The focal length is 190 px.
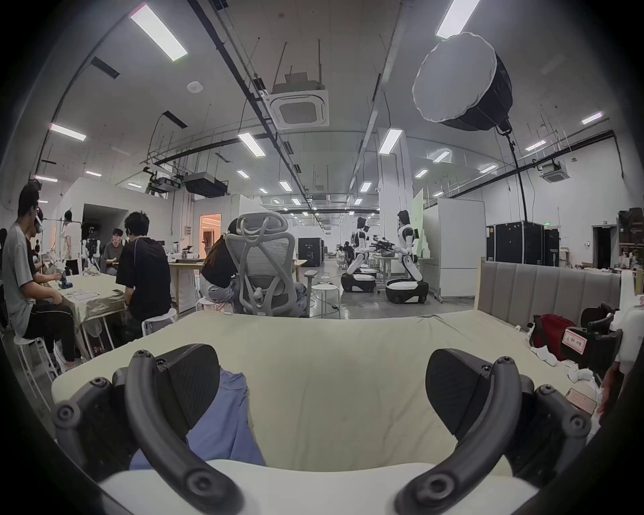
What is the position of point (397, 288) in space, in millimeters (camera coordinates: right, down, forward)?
(1192, 483, 2864)

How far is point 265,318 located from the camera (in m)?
1.105

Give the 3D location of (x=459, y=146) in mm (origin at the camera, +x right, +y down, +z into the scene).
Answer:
(5115, -4191, 5105)

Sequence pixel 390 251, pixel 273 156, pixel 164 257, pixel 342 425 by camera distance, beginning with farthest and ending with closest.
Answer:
pixel 273 156 > pixel 390 251 > pixel 164 257 > pixel 342 425

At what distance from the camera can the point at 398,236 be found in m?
2.964

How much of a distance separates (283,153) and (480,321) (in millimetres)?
6007

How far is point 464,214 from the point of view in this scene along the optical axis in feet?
8.698

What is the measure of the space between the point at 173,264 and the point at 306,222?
6.218m

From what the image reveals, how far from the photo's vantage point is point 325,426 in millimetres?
342

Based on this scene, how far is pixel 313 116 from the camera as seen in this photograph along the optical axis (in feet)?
9.014

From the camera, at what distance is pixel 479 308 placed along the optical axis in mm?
1005

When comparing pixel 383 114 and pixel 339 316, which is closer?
pixel 339 316

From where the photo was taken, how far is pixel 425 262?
347.8 centimetres

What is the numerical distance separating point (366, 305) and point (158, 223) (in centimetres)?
721.4

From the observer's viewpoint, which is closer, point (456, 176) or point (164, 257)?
point (164, 257)

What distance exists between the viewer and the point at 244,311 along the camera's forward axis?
141.1cm

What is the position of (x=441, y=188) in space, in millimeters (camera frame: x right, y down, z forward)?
(4884, -2846, 6542)

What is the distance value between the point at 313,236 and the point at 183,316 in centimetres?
612.6

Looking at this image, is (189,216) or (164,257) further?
(189,216)

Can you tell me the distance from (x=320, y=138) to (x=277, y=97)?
159.79 inches

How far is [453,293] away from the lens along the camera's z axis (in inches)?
109.44

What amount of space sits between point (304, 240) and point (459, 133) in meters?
7.034

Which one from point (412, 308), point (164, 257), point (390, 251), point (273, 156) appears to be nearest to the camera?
point (164, 257)
